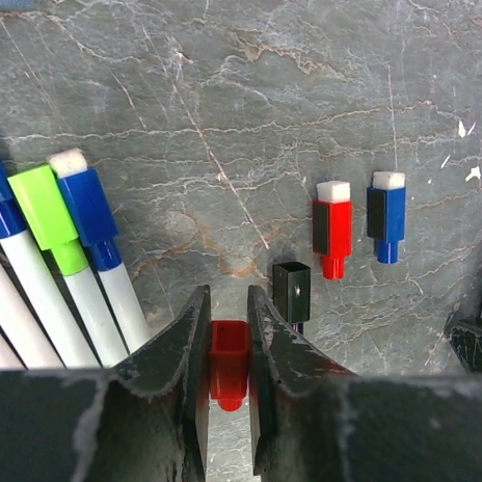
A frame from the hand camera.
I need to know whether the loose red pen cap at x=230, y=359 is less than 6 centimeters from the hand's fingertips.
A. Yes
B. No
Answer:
A.
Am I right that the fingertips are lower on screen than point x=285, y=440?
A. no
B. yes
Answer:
A.
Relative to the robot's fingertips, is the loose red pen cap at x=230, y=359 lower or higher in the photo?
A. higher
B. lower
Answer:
B.
